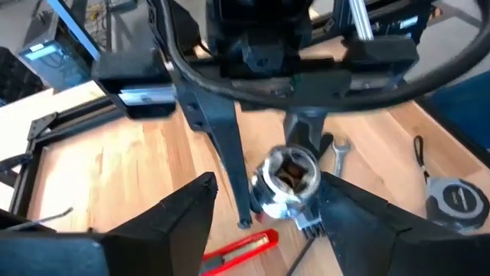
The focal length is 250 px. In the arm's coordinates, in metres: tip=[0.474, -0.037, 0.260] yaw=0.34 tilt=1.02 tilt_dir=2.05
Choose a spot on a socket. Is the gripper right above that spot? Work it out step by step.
Socket: pixel (285, 180)
Spot straight below the gripper: (269, 183)
Error right in the image: about 0.008 m
Error up in the image: about -0.005 m
Image right, in the arm's axes = (cos(yaw), sin(yaw)) = (cos(0.34), sin(0.34)) = (0.943, 0.333)
Image up, in the arm's axes = (-sin(yaw), cos(yaw)) = (-0.333, 0.943)
Move = error right * image right + error up * image up = 0.008 * (0.943, 0.333) + (-0.005) * (-0.333, 0.943) = (0.009, -0.002) m
Target = tip + move = (0.474, -0.037) + (0.009, -0.002) = (0.483, -0.039) m
Length of the move = sqrt(0.009^2 + (-0.002)^2) = 0.009 m
Lined up (within 0.02 m)? 0.009 < 0.02, so yes
